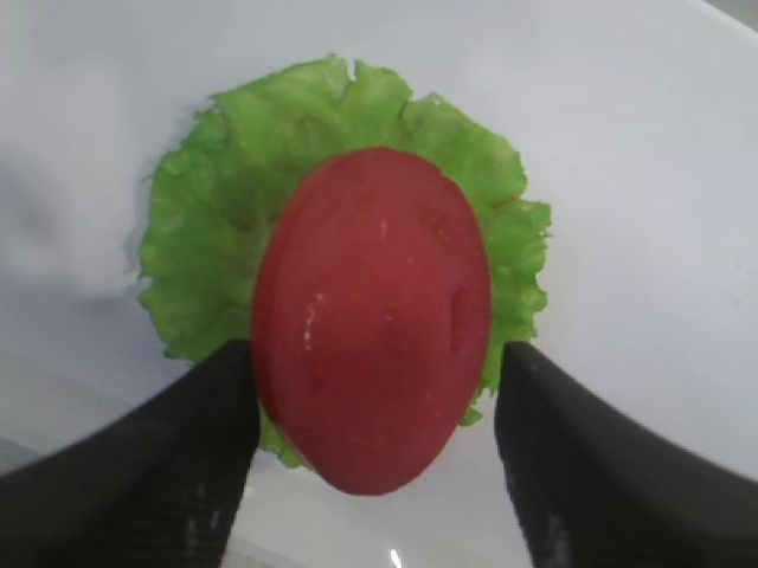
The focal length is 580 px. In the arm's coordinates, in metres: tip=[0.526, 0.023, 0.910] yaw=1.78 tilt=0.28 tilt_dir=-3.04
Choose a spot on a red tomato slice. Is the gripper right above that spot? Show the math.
Red tomato slice: at (373, 320)
Where the gripper would land: (380, 384)
Error right in the image ~ -0.002 m
Error up in the image ~ 0.014 m
Image right, in the arm's axes = (cos(yaw), sin(yaw)) = (cos(1.78), sin(1.78)) = (-0.208, 0.978)
Image up, in the arm's axes = (-sin(yaw), cos(yaw)) = (-0.978, -0.208)
Move = error right * image right + error up * image up = -0.002 * (-0.208, 0.978) + 0.014 * (-0.978, -0.208) = (-0.013, -0.005) m
Goal = tip + move = (0.526, 0.023) + (-0.013, -0.005) = (0.513, 0.018) m
Length of the move = sqrt((-0.013)**2 + (-0.005)**2) = 0.014 m
Lined up (within 0.02 m)? 0.014 < 0.02, so yes
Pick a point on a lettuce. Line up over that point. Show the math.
Lettuce: at (237, 200)
Where the gripper would land: (380, 384)
Error right in the image ~ -0.040 m
Error up in the image ~ 0.038 m
Image right, in the arm's axes = (cos(yaw), sin(yaw)) = (cos(1.78), sin(1.78)) = (-0.208, 0.978)
Image up, in the arm's axes = (-sin(yaw), cos(yaw)) = (-0.978, -0.208)
Move = error right * image right + error up * image up = -0.040 * (-0.208, 0.978) + 0.038 * (-0.978, -0.208) = (-0.029, -0.047) m
Goal = tip + move = (0.526, 0.023) + (-0.029, -0.047) = (0.497, -0.024) m
Length of the move = sqrt((-0.029)**2 + (-0.047)**2) = 0.055 m
Lined up before the move (within 0.02 m)? 0.055 >= 0.02, so no
